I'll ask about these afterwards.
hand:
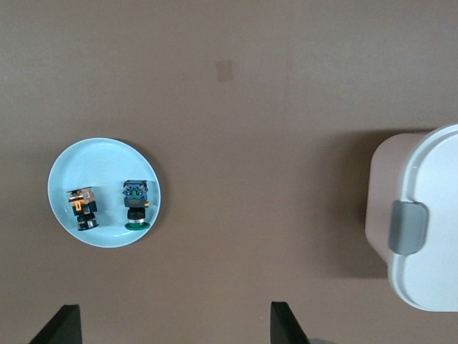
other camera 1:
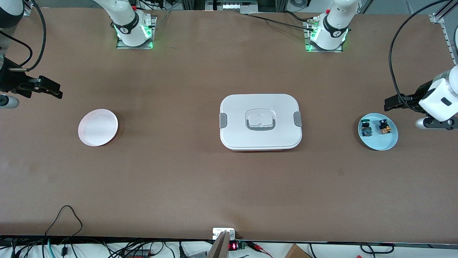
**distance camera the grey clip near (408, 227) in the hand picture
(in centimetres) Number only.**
37.2

